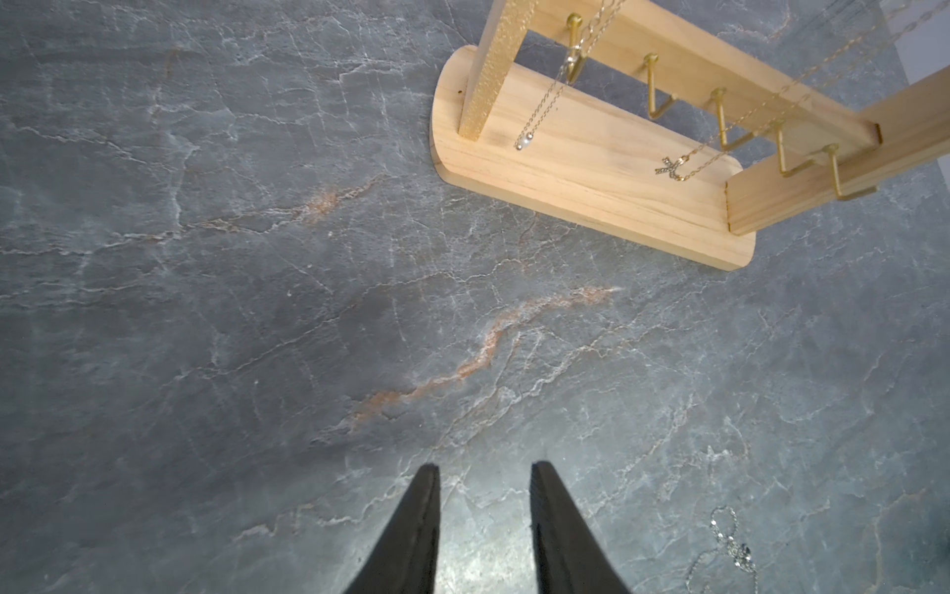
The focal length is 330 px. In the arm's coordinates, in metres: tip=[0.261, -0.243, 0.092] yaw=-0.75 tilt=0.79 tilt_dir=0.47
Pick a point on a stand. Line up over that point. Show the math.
Stand: at (592, 169)
Where the gripper would land: (427, 441)
Error right in the picture ≈ 0.101 m
Error up in the picture ≈ 0.156 m
Picture right, in the arm's axes = (cos(yaw), sin(yaw)) = (cos(-0.75), sin(-0.75)) = (0.732, -0.682)
Picture up, in the arm's axes = (-sin(yaw), cos(yaw)) = (0.682, 0.732)
Move = error right * picture right + error up * picture up = 0.101 * (0.732, -0.682) + 0.156 * (0.682, 0.732) = (0.180, 0.045) m
Target = tip + move = (0.261, -0.243) + (0.180, 0.045) = (0.441, -0.198) m
Length of the move = sqrt(0.180^2 + 0.045^2) = 0.186 m
Lined up before the move (within 0.02 m)? 0.186 >= 0.02, so no
